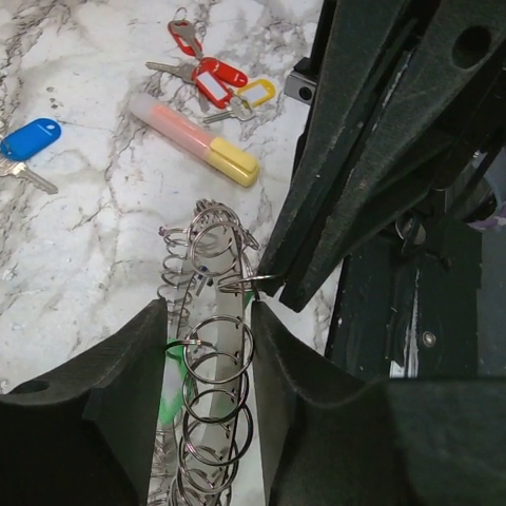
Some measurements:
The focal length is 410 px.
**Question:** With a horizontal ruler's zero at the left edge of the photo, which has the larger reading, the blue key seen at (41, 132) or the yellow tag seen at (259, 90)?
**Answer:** The yellow tag.

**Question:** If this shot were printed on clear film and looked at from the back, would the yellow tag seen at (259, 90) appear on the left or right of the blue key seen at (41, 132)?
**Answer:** Left.

